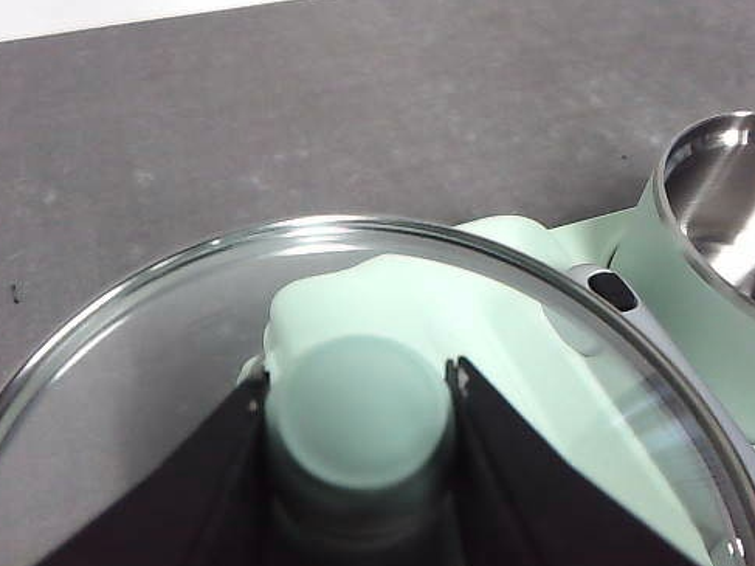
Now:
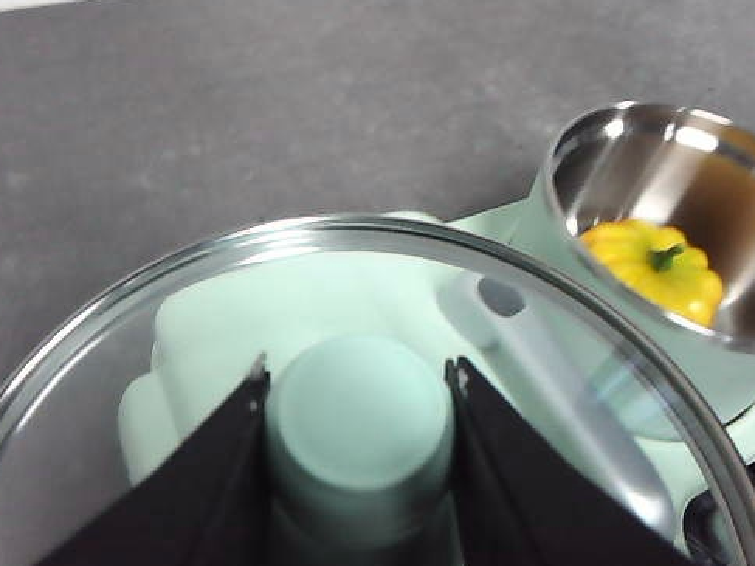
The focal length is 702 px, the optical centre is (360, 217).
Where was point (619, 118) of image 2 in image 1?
[736, 127]
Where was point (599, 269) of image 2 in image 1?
[712, 276]
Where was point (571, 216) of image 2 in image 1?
[682, 225]
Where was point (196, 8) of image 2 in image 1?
[305, 20]
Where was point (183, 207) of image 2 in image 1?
[292, 206]
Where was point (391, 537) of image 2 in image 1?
moved
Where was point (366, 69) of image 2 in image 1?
[468, 78]
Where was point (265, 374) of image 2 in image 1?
on the gripper
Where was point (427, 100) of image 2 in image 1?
[528, 108]
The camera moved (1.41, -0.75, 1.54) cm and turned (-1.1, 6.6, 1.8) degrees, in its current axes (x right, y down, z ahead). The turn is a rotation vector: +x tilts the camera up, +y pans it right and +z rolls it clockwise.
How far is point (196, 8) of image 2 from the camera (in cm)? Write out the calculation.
In image 1: (305, 20)
Lens distortion: small
With the camera's turn undone = (305, 20) rotated by (1.1, -6.6, -1.8) degrees = (215, 5)
Parallax in x = 215 - 196 = 19 px
Pixels from centre = 215 - 360 = -145 px
Depth = (focal length * move right - pixels from centre * move ahead) / parallax = (702 * 1.41 - (-145) * 1.54) / 19 = (989.82 - (-223.3)) / 19 = 1213.12 / 19 = 63.8 cm
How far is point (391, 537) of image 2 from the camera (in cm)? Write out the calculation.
In image 1: it moved, so can't triangulate
Estimated depth ~ 10.3 cm
